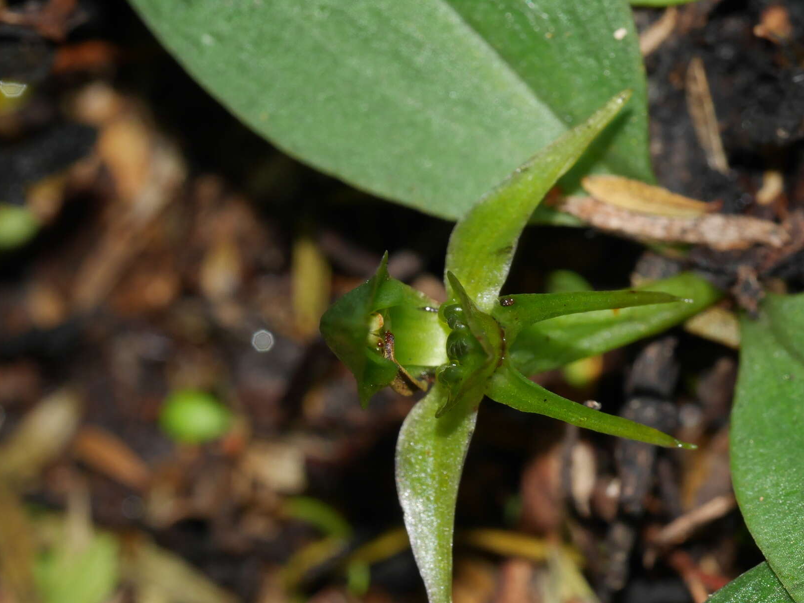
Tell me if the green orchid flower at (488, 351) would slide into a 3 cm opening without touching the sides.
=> yes
